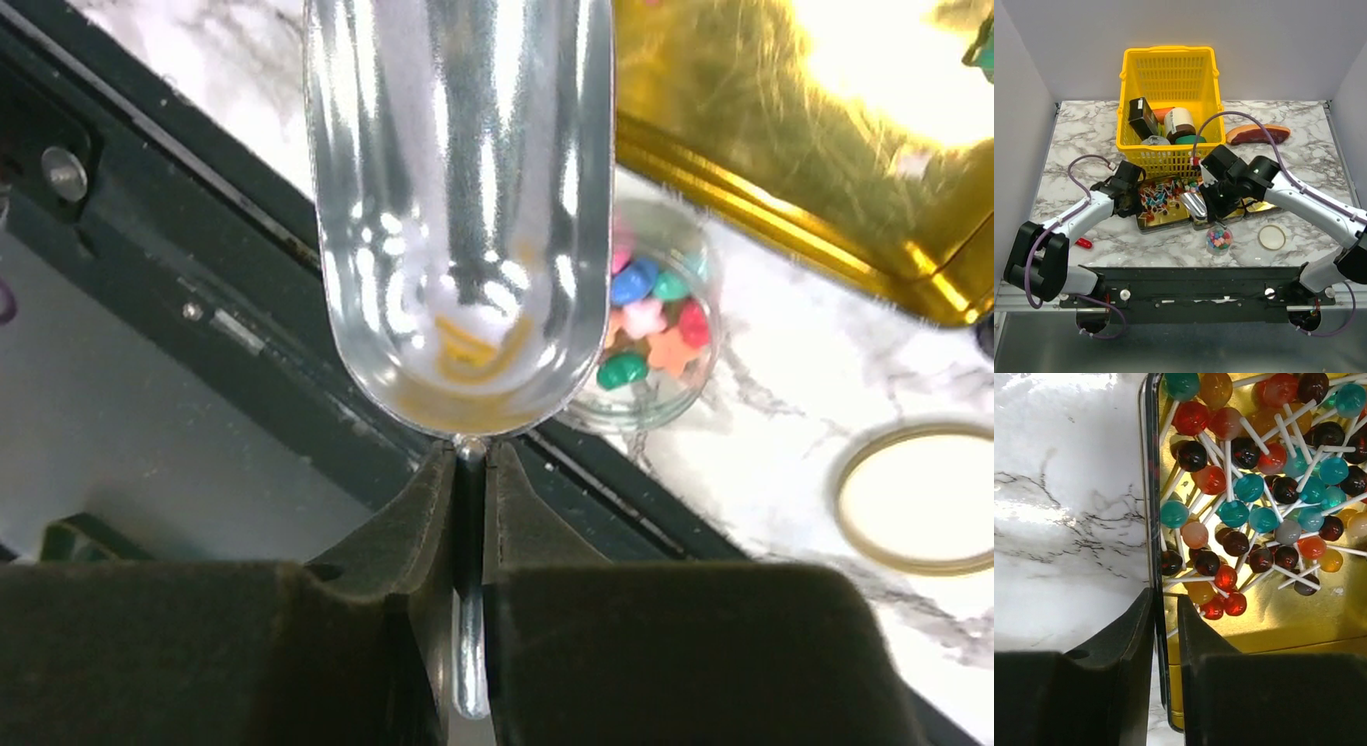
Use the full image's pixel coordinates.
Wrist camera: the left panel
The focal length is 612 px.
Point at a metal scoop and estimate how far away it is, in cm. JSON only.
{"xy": [458, 187], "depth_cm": 11.9}
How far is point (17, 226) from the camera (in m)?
0.389
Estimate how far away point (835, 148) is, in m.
0.230
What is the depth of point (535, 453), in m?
0.355
